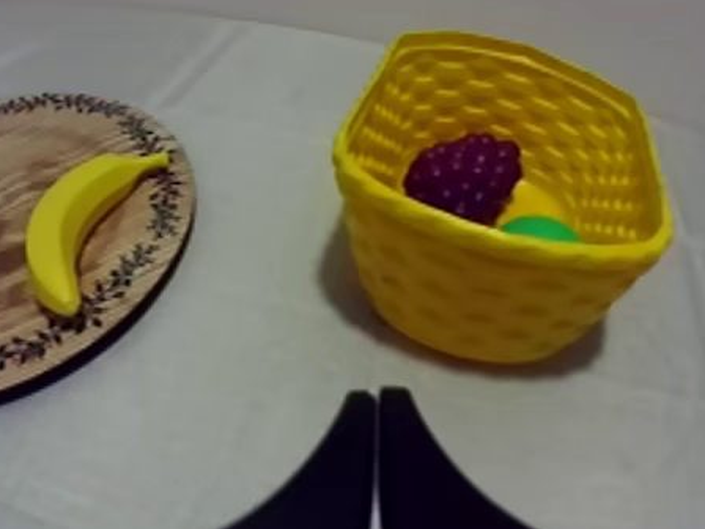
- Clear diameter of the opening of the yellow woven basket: 22 centimeters
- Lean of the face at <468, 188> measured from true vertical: 55 deg
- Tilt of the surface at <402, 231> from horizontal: 80 deg
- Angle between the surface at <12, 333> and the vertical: 81 deg
